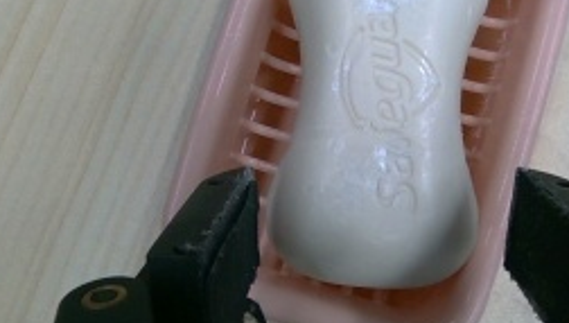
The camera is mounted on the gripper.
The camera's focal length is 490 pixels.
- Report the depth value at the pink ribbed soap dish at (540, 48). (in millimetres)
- 118 millimetres
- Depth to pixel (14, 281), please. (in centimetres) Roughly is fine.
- 17 centimetres
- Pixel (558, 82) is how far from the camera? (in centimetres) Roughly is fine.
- 15 centimetres
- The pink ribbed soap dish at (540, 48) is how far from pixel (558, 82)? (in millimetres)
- 37 millimetres
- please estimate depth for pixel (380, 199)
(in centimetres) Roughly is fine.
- 11 centimetres
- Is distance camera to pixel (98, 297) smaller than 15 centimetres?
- yes
